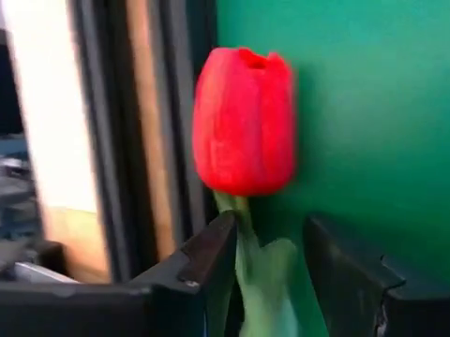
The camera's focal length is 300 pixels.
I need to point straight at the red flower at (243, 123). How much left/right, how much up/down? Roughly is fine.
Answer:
Left by 7 millimeters, then up by 37 millimeters.
